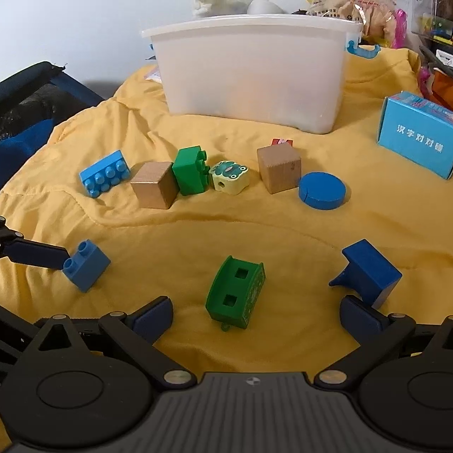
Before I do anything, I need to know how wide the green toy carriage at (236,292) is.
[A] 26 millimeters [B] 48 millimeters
[A]
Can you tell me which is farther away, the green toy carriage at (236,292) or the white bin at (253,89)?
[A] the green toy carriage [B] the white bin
[B]
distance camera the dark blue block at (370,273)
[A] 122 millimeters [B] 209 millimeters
[A]
